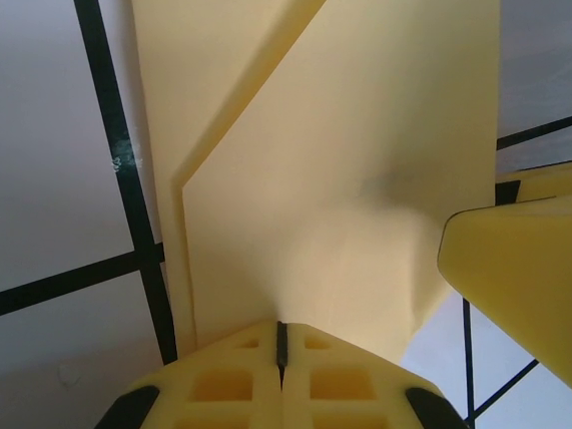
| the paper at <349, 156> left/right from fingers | Right 1.6 cm |
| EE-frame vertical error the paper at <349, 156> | Up 3.8 cm |
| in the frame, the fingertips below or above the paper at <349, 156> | Below |
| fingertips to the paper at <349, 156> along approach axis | 2.3 cm |
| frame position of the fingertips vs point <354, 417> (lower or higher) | Higher |
